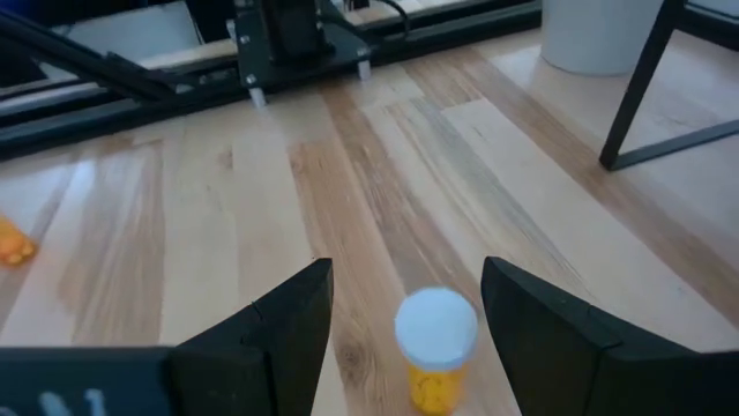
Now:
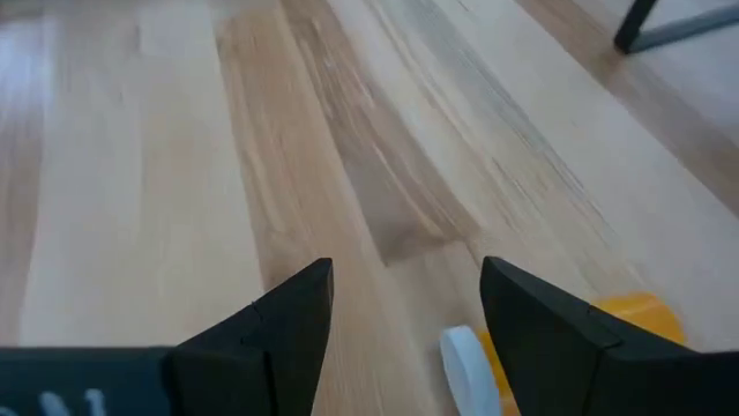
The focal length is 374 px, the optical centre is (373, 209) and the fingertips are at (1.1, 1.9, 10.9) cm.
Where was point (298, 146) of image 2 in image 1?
[356, 245]
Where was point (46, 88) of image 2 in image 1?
[166, 195]
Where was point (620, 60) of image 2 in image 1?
[605, 176]
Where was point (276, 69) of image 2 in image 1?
[337, 185]
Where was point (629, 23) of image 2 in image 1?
[609, 146]
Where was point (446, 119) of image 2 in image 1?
[470, 224]
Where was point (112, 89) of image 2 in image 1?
[214, 198]
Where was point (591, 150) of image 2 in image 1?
[584, 247]
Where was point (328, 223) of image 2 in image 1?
[382, 305]
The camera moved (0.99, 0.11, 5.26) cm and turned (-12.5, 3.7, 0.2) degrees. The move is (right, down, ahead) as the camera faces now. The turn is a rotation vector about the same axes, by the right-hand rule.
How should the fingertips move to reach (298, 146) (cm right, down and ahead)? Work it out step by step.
In image 1: (356, 245)
Lens distortion: small
Corrected for the turn = (356, 245) rotated by (12.5, -3.7, -0.2) degrees = (331, 163)
Parallax in x = 331 - 298 = 33 px
Pixels from centre = 331 - 373 = -42 px
Depth = (focal length * move right - pixels from centre * move ahead) / parallax = (374 * 0.99 - (-42) * 5.26) / 33 = (370.26 - (-220.92)) / 33 = 591.18 / 33 = 17.9 cm
Right of the camera = (x - centre x) * depth / focal length = (298 - 373) * 17.9 / 374 = -3.6 cm
Down from the camera = (y - centre y) * depth / focal length = (146 - 209) * 17.9 / 374 = -3.0 cm
Offset = (right, down, depth) - fingertips = (-3.6, -3.0, 17.9) - (1.1, 1.9, 10.9) = (-4.7, -4.9, 7.0) cm
Between the fingers? no
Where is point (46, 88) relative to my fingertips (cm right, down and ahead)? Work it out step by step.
In image 1: (166, 195)
Lens distortion: small
Corrected for the turn = (166, 195) rotated by (12.5, -3.7, -0.2) degrees = (125, 110)
Parallax in x = 125 - 46 = 79 px
Pixels from centre = 125 - 373 = -248 px
Depth = (focal length * move right - pixels from centre * move ahead) / parallax = (374 * 0.99 - (-248) * 5.26) / 79 = (370.26 - (-1304.48)) / 79 = 1674.74 / 79 = 21.2 cm
Right of the camera ~ -18.8 cm
Down from the camera ~ -7.0 cm
Offset = (right, down, depth) - fingertips = (-18.8, -7.0, 21.2) - (1.1, 1.9, 10.9) = (-19.9, -8.9, 10.3) cm
Between the fingers? no
